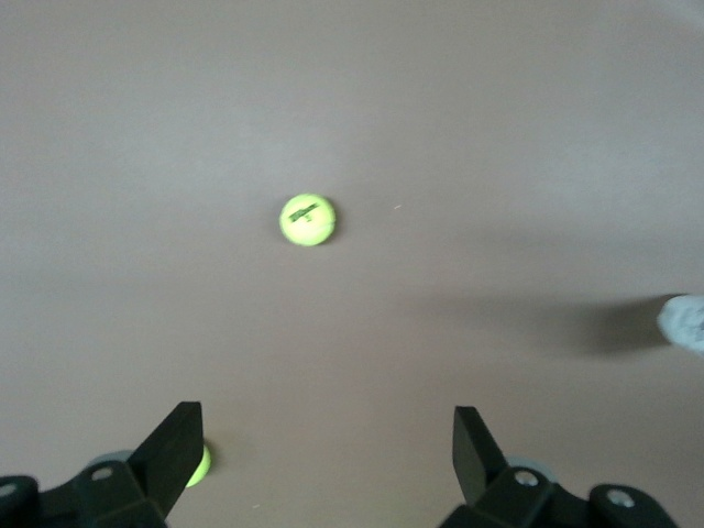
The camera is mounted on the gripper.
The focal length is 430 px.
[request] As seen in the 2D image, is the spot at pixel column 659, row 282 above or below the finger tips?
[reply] The spot at pixel column 659, row 282 appears above the finger tips in the 2D image.
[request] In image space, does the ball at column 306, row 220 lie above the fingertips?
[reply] Yes.
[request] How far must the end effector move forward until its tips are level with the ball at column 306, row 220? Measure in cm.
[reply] Roughly 38.8 centimeters.
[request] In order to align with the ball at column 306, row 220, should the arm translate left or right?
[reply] Easy: left.
